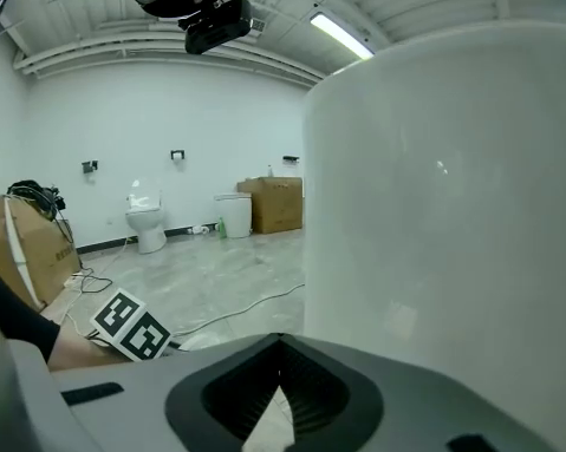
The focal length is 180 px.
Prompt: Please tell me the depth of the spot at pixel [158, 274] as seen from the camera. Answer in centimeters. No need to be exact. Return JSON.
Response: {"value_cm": 96}

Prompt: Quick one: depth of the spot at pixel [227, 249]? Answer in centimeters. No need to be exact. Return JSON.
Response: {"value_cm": 147}

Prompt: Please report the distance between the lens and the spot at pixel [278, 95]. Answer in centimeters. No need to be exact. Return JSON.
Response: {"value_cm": 268}

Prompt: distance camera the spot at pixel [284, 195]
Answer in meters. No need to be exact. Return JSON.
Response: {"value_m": 2.04}

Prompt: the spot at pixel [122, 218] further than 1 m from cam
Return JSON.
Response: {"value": true}

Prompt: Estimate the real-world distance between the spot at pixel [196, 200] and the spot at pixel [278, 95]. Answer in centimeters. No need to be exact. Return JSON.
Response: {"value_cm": 217}

